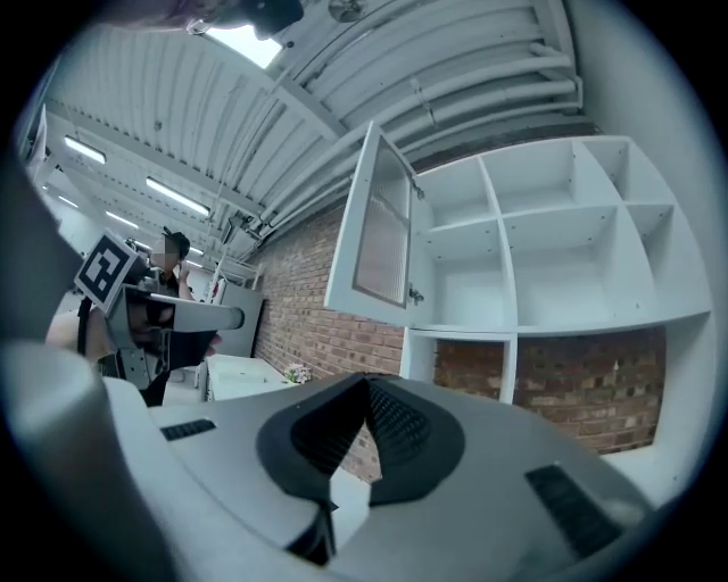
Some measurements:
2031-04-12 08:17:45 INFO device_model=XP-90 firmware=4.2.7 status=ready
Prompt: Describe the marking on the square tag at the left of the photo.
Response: A black-and-white square marker pattern

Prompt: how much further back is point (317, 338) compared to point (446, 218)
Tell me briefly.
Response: Roughly 18 inches farther from the camera.

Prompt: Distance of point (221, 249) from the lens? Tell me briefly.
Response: Around 160 inches.

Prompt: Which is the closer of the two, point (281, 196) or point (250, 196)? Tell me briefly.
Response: I'd say point (281, 196).

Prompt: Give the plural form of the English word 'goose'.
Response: Geese

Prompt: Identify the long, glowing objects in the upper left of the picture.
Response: They are ceiling lights.

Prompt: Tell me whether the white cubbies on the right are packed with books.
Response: No, the white cubbies are empty.

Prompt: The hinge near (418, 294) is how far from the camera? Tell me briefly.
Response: Somewhere near 21 inches.

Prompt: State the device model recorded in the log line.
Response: The device model is XP-90.

